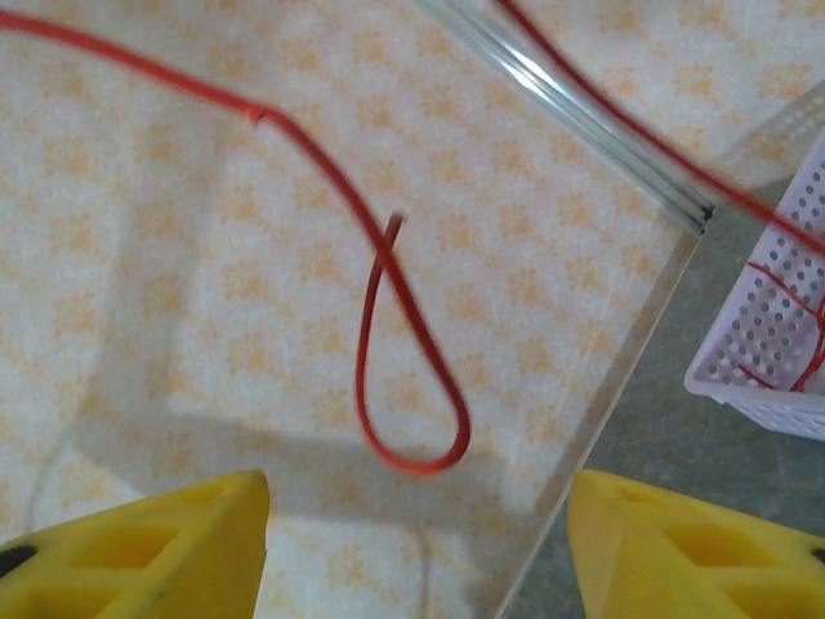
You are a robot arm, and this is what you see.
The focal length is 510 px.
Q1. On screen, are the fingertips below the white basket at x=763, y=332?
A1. Yes.

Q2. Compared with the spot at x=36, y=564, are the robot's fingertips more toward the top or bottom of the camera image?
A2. Top.

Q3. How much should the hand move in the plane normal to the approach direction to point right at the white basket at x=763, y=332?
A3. 291 millimeters to the right, then 132 millimeters down.

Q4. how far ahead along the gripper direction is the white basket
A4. 300 millimeters.

